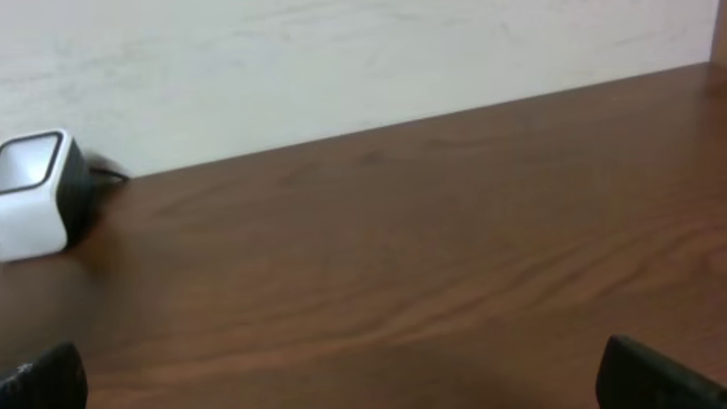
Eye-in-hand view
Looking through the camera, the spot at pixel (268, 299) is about 0.370 metres away.
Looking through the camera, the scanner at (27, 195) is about 0.441 metres away.
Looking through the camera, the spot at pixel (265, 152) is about 0.595 metres away.
